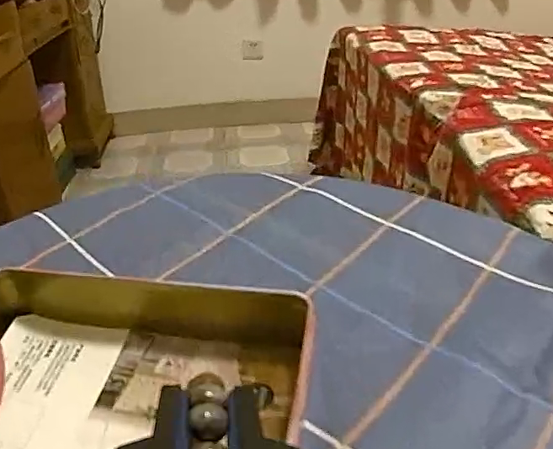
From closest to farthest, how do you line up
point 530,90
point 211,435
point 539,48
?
point 211,435 < point 530,90 < point 539,48

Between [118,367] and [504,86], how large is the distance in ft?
2.589

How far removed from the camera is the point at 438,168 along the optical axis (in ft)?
2.360

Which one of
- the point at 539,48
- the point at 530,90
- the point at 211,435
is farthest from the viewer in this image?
the point at 539,48

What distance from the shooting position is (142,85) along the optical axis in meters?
2.205

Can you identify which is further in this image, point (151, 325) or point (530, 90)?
point (530, 90)

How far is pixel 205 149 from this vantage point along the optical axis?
2099 millimetres

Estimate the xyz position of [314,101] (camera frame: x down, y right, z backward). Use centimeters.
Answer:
(-56.3, 18.1, -231.6)

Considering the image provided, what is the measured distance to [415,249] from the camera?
0.375 meters

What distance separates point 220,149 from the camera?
209.5 cm

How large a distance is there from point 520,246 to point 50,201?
4.423 ft

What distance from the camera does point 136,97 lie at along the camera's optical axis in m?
2.237

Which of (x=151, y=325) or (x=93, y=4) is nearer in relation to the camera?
(x=151, y=325)

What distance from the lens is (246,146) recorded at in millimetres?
2120

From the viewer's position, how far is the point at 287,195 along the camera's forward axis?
1.449 feet

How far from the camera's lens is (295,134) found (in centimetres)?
223.8

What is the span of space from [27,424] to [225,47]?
2.114m

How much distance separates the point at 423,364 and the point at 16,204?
3.819 feet

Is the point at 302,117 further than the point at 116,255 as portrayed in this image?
Yes

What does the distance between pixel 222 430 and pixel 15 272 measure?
0.237m

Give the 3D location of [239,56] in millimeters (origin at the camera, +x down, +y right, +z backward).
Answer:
(-740, -146, -2189)

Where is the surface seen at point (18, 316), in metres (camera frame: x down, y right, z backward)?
(0.059, -0.169, -0.306)

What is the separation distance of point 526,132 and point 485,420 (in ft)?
1.540
